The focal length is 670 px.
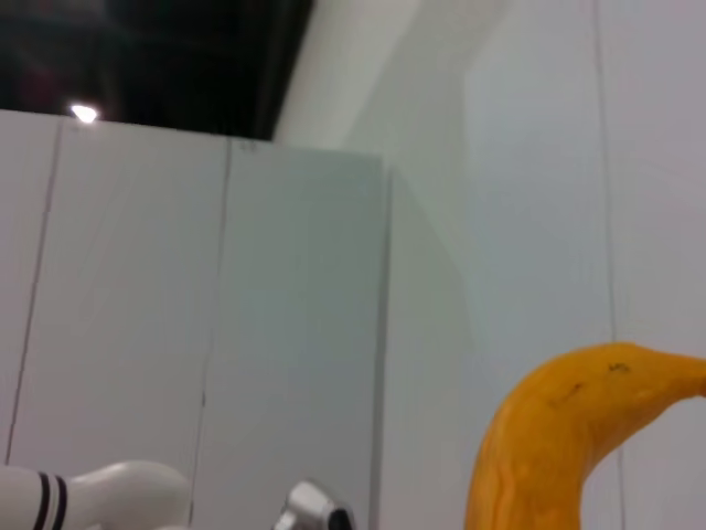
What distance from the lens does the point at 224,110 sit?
12.744 feet

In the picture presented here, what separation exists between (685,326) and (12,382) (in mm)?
1311

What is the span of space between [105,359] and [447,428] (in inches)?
30.77

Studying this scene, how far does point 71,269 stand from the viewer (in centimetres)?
146.5

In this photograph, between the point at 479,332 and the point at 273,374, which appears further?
the point at 273,374

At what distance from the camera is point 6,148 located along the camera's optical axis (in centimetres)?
152.4

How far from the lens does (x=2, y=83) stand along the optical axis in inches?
151.99

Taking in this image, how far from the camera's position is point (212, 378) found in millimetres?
1427

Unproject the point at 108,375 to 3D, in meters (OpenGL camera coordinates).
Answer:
(-0.530, -0.229, -1.416)

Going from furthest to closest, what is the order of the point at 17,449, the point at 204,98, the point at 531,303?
the point at 204,98, the point at 17,449, the point at 531,303

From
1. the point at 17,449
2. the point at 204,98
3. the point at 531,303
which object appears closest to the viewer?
the point at 531,303

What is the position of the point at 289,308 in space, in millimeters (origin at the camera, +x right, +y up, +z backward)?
(-157, -92, -1472)

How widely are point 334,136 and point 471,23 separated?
0.973m

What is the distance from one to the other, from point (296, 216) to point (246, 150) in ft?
0.652

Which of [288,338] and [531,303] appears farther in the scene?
[288,338]

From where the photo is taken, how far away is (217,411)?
1412 mm

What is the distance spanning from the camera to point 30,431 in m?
1.377

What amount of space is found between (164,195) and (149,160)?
0.094m

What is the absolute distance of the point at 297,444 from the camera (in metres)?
1.405

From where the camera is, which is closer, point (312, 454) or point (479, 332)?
point (479, 332)

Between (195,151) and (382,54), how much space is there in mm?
488

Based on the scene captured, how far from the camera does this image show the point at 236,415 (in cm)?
141.2

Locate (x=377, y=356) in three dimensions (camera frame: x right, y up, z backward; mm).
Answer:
(37, -193, -1442)
